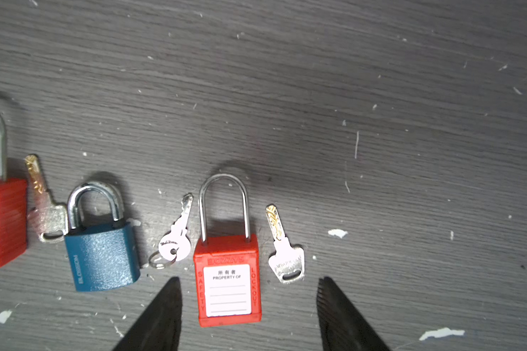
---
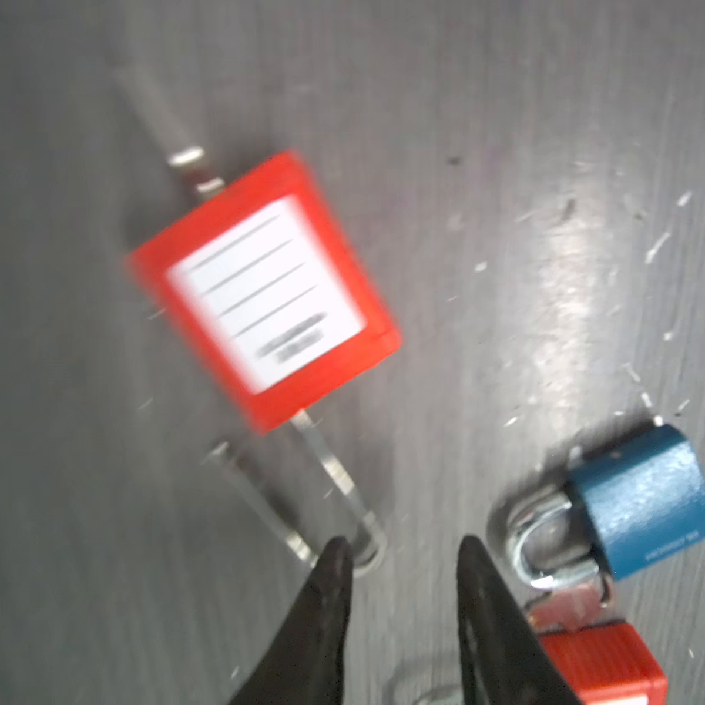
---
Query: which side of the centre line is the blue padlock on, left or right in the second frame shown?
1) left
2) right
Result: 2) right
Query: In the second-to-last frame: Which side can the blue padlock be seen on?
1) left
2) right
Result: 1) left
